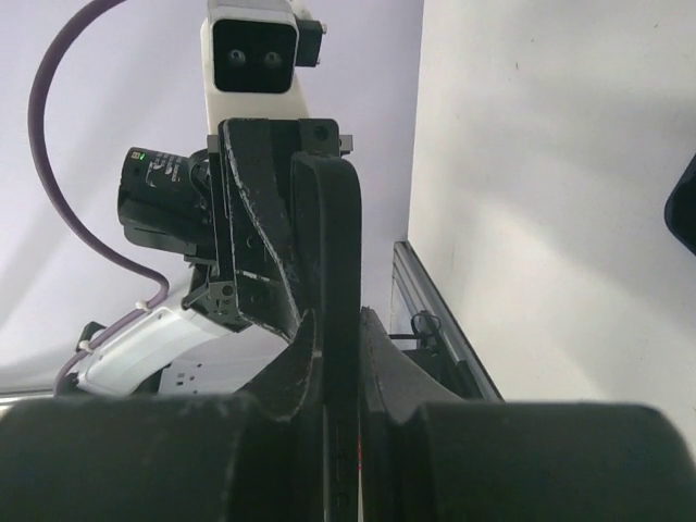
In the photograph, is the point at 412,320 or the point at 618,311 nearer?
the point at 618,311

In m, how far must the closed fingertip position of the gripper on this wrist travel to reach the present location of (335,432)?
0.045

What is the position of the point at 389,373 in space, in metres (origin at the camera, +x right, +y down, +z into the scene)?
(0.008, 0.022, 0.088)

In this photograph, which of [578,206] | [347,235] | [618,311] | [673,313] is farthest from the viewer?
[578,206]

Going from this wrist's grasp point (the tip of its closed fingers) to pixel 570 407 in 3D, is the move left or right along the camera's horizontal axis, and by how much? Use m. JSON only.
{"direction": "right", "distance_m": 0.019}

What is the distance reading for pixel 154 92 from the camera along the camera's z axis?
2.068ft

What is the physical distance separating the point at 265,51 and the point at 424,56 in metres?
0.420

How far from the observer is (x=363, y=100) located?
674 mm

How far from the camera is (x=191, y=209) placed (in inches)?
11.04

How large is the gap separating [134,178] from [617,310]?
0.982 feet

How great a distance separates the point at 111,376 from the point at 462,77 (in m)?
0.463

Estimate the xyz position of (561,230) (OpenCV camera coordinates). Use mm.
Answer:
(142, -25, 282)

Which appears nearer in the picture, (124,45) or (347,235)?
(347,235)

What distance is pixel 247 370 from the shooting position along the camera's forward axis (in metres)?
0.493

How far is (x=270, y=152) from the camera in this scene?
0.200 metres

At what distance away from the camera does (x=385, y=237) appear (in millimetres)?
791

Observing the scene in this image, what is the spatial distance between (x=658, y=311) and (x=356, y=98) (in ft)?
1.854

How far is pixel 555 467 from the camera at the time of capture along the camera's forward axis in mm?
30

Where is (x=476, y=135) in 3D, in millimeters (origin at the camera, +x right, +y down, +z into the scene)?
(124, -128, 412)

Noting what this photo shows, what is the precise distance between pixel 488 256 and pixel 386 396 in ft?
1.135

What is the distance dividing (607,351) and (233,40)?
0.263m

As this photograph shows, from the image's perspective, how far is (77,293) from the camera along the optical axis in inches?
30.12

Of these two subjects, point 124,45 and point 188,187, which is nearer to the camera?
point 188,187

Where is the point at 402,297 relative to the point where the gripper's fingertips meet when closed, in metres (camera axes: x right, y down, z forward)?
(0.096, 0.036, 0.598)

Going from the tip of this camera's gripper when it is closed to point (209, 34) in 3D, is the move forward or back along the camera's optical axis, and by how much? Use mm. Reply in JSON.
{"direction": "forward", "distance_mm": 52}

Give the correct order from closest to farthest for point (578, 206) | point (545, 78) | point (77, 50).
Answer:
point (578, 206), point (545, 78), point (77, 50)

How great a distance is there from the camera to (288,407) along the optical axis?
69 millimetres
